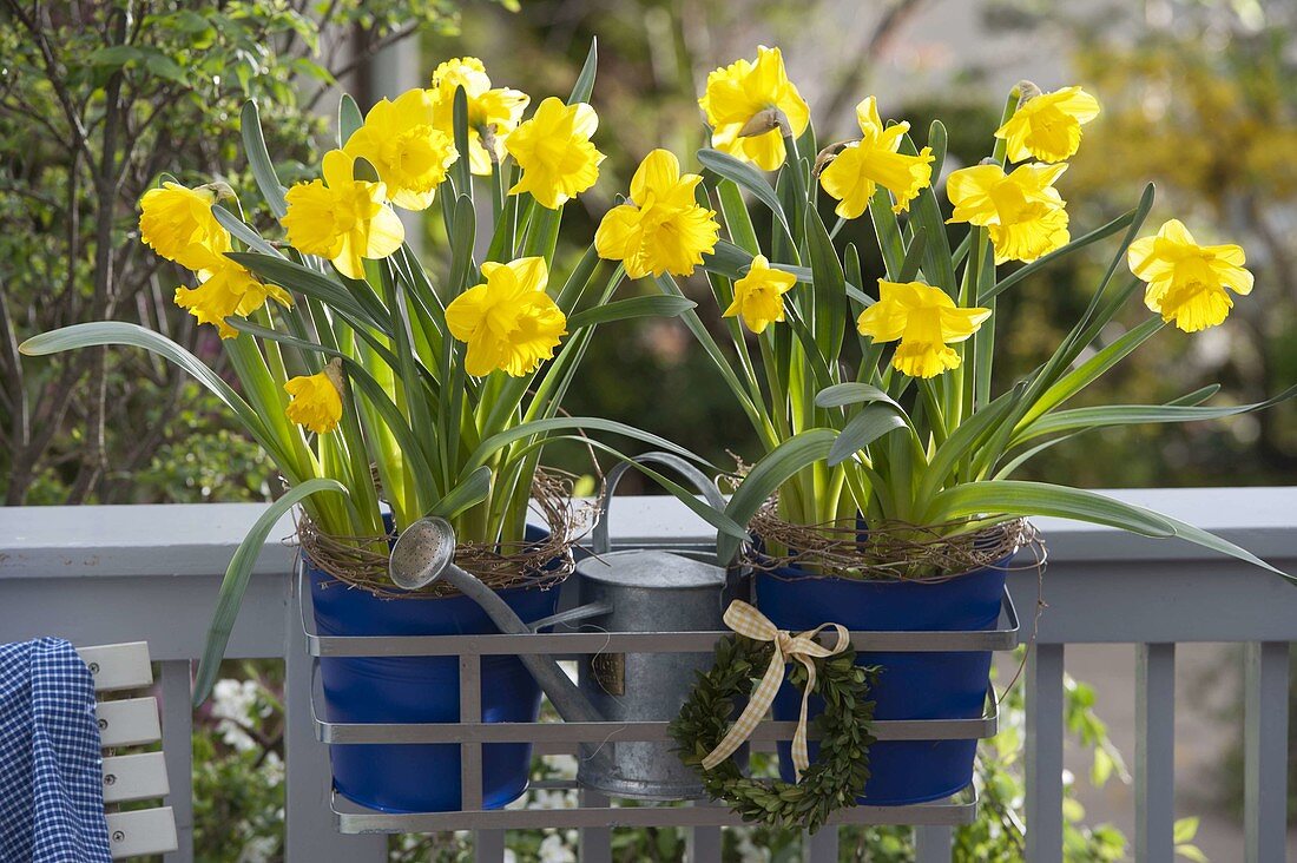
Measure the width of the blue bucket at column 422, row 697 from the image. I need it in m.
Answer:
Around 0.18 meters.
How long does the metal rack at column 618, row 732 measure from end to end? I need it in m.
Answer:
Around 0.46 meters.
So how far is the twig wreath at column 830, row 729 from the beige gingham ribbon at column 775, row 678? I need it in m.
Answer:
Around 0.05 meters.
